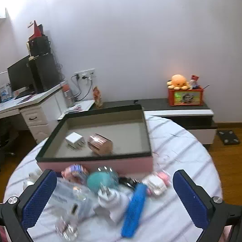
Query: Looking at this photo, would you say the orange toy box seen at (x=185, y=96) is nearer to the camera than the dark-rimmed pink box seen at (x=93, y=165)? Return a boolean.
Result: false
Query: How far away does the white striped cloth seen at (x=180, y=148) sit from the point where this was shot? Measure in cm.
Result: 32.7 cm
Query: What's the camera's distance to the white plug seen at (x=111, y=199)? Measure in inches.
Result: 7.5 in
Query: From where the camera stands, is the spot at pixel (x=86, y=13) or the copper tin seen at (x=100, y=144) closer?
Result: the copper tin seen at (x=100, y=144)
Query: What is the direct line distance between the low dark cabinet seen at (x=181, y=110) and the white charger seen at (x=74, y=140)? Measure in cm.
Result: 101.7 cm
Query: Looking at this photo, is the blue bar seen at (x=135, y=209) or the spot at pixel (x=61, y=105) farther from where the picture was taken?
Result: the spot at pixel (x=61, y=105)
